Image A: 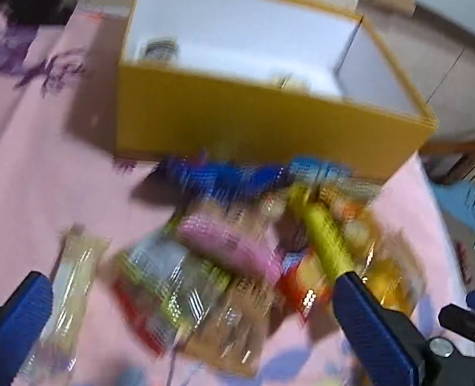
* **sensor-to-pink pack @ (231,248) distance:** 24.2 cm.
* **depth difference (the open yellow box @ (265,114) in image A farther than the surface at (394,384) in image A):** 22.2 cm.
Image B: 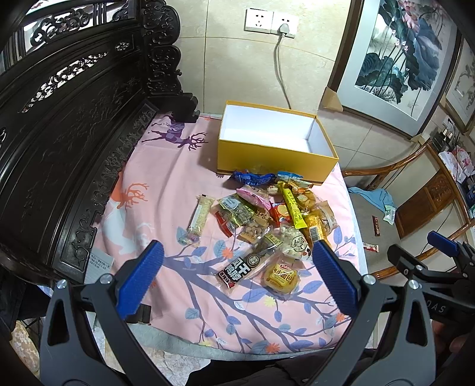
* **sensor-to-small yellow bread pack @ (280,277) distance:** 32.4 cm.
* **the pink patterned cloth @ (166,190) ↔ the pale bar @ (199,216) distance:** 13.1 cm.
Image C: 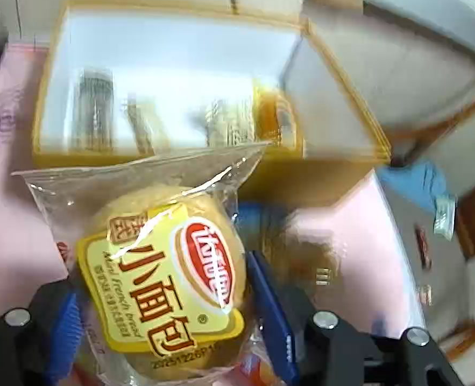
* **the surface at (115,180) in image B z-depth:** 39.3 cm.
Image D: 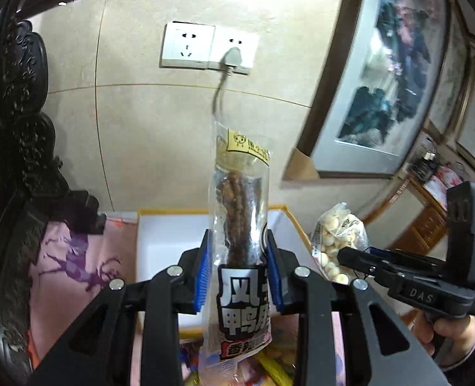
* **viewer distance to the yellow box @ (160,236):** 40.2 cm.
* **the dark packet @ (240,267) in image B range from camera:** 33.9 cm.
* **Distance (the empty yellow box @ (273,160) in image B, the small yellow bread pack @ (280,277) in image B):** 28.3 cm.
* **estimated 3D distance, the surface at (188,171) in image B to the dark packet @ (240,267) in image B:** 30.4 cm.
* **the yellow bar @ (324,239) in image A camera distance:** 29.0 cm.
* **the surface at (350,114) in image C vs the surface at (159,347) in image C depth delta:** 27.3 cm.
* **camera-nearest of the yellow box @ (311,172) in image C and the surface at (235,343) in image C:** The surface at (235,343) in image C.
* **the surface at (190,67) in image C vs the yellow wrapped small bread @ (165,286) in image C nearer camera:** The yellow wrapped small bread @ (165,286) in image C.
